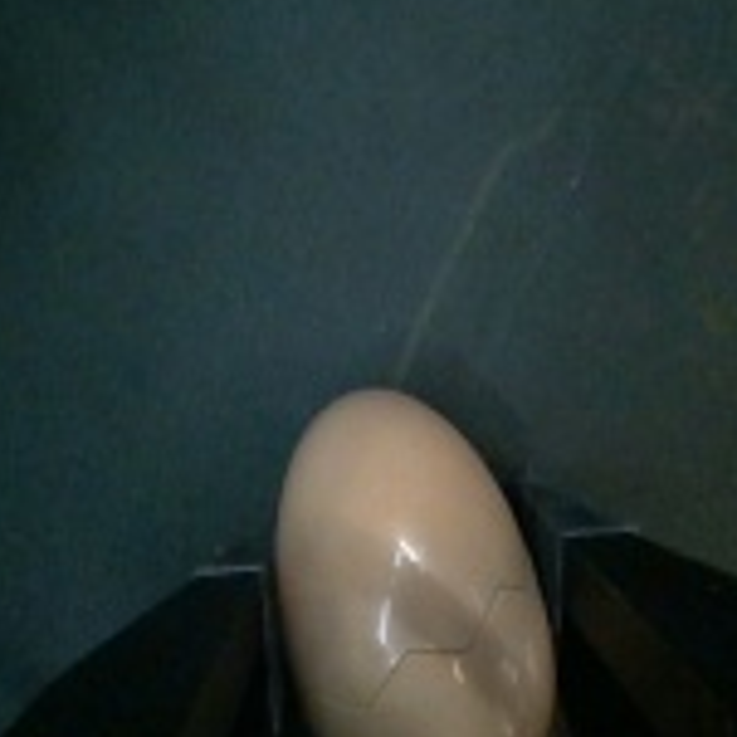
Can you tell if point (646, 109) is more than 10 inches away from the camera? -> no
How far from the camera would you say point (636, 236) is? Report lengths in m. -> It's about 0.143 meters away.
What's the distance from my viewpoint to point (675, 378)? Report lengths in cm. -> Its depth is about 14.3 centimeters.
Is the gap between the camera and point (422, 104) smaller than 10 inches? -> yes
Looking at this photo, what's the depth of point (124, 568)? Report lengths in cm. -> Somewhere near 15.1 centimeters.
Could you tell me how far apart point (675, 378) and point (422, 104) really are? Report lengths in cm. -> About 6.2 centimeters, straight-line.
